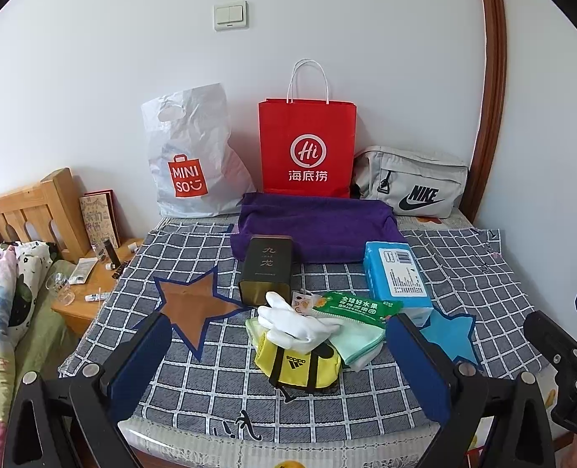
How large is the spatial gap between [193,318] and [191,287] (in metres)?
0.07

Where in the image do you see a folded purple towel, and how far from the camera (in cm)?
(317, 226), 60.2 cm

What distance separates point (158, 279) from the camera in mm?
441

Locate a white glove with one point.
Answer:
(294, 321)

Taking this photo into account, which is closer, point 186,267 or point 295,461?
point 295,461

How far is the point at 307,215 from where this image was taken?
2.079ft

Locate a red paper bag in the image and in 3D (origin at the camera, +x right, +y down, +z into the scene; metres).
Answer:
(307,144), at (0.045, -0.212, 0.585)

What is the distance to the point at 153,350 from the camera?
0.280 feet

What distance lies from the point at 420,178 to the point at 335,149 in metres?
0.25

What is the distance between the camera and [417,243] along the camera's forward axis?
21.82 inches

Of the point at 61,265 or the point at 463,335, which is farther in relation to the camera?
the point at 61,265

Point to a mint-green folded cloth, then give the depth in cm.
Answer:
(361, 340), 30.6 cm

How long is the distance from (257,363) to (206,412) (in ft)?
0.33

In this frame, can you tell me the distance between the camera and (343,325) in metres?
0.32

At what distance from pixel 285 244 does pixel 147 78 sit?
62.6cm

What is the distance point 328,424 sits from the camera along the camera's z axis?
0.814ft

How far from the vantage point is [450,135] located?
0.67 meters

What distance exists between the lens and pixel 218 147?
0.51 meters

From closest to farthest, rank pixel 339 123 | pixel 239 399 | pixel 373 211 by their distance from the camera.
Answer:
pixel 239 399, pixel 339 123, pixel 373 211

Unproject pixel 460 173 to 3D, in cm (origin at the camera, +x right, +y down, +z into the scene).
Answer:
(50.9, -18.3, 61.6)

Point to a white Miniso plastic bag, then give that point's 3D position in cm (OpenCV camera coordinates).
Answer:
(192,153), at (-20.2, -17.3, 49.9)

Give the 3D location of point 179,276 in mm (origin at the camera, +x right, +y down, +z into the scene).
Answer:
(-208, 80, 456)

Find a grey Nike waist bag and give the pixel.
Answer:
[413,186]
